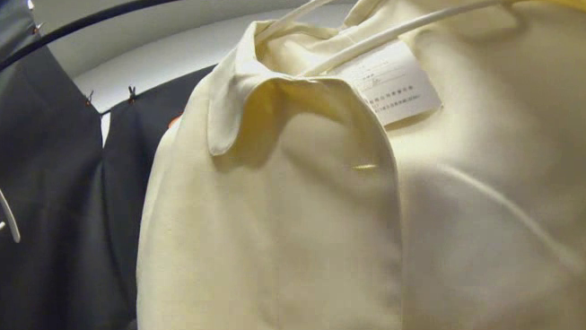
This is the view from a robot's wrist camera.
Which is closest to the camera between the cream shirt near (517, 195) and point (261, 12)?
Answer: The cream shirt near (517, 195)
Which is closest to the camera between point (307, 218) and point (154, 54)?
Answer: Point (307, 218)
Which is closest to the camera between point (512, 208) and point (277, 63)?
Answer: Point (512, 208)
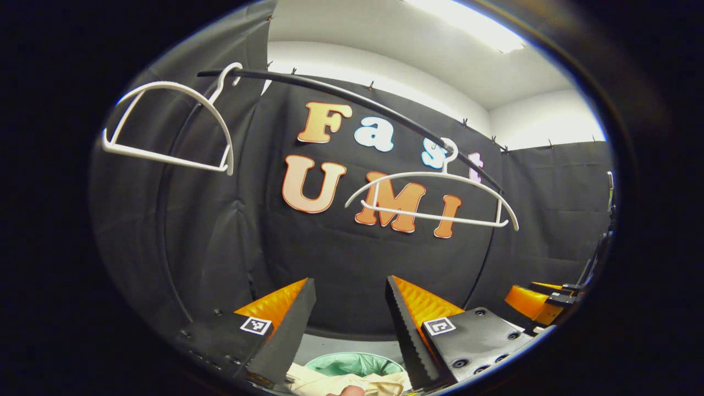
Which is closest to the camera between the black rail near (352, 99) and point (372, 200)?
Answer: The black rail near (352, 99)
